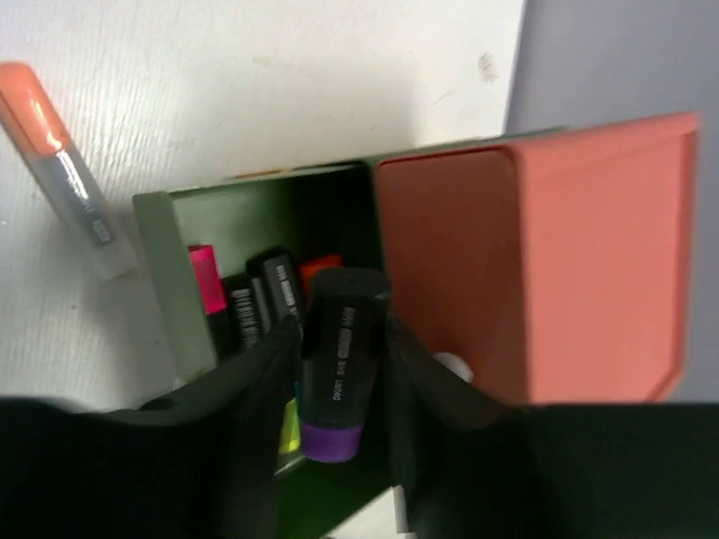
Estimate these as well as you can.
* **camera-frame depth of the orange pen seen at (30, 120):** 220mm
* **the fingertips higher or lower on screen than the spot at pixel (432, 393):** higher
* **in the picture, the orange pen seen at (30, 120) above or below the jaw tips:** above
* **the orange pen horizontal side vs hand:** left
